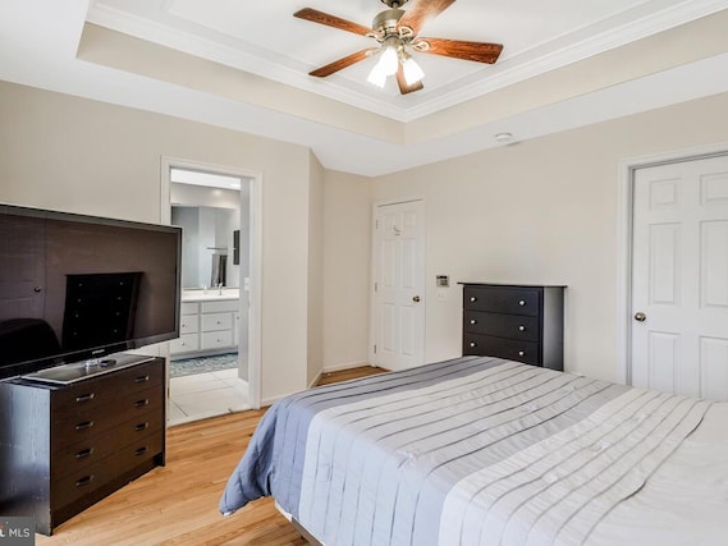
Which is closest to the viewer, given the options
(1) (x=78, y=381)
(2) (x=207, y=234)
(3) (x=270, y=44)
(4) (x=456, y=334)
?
(1) (x=78, y=381)

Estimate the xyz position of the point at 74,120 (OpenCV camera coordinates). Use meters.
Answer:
(-1.97, -1.03, 2.75)

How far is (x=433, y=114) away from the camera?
366 centimetres

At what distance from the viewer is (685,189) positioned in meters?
2.88

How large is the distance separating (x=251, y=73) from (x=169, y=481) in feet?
8.98

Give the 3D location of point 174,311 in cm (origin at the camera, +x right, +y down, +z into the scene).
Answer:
(-132, 27, 282)

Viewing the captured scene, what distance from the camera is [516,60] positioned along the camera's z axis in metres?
2.89

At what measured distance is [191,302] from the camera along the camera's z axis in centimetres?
536

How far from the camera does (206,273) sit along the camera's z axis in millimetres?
6196

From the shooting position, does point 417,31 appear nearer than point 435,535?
No

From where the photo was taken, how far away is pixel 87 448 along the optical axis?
2129 mm

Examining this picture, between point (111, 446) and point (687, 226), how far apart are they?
153 inches

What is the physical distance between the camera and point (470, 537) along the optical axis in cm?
106

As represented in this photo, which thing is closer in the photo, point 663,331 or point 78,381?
point 78,381

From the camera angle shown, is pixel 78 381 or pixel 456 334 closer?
pixel 78 381

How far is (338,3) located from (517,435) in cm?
232

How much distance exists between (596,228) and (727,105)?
1.05 meters

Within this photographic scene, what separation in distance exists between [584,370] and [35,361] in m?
3.64

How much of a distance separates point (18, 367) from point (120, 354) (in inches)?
30.5

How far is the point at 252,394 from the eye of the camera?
3.59 m

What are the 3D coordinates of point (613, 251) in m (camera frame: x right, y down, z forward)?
(1.89, -0.17, 3.16)

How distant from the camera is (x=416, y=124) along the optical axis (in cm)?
381

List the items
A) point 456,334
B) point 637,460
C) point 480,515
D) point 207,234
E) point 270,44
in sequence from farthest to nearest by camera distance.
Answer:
point 207,234
point 456,334
point 270,44
point 637,460
point 480,515
